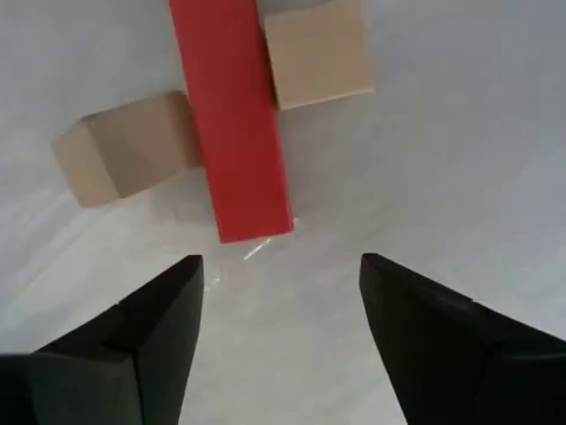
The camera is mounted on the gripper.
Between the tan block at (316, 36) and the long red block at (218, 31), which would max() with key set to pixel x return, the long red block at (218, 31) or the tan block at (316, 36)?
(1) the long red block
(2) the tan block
2
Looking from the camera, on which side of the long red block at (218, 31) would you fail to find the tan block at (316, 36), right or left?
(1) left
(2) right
1
